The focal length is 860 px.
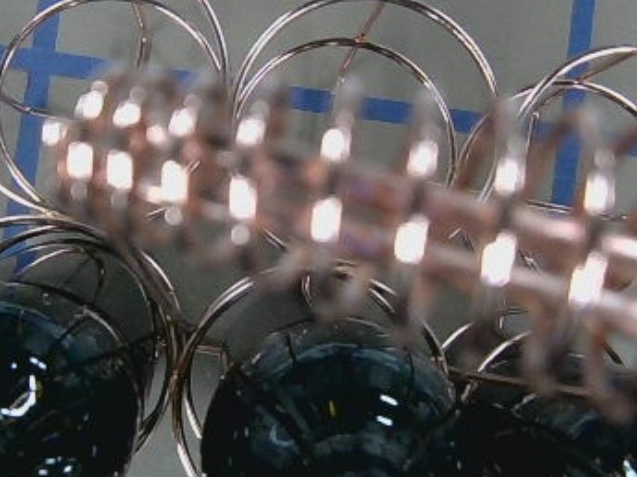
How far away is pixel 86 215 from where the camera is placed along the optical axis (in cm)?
33.4

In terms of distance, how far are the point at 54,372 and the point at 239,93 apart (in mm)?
201

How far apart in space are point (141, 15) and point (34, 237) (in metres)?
0.106

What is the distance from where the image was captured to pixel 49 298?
0.715 feet

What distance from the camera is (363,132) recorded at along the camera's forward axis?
0.379 meters

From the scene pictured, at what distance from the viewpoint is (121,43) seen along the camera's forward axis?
1.213ft

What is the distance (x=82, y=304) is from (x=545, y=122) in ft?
0.779

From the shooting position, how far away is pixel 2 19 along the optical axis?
36.6 cm

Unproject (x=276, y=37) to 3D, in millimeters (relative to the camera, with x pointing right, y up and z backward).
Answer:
(-18, 88, -375)

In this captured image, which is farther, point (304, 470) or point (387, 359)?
point (387, 359)

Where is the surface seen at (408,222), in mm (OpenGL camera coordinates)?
(23, 4, -216)

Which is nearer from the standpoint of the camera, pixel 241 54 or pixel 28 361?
pixel 28 361

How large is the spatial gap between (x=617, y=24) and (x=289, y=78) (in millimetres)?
149

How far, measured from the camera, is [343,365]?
209 mm

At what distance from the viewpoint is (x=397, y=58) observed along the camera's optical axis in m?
0.378

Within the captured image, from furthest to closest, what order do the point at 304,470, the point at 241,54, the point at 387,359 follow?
the point at 241,54 → the point at 387,359 → the point at 304,470

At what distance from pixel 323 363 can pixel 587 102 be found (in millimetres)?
231

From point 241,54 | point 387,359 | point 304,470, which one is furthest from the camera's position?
point 241,54

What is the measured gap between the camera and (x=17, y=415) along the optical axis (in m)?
0.186

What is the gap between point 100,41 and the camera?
369mm

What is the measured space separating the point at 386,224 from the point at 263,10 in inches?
7.43

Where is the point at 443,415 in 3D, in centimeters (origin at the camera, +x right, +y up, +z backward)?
(2.9, -4.2, -20.3)
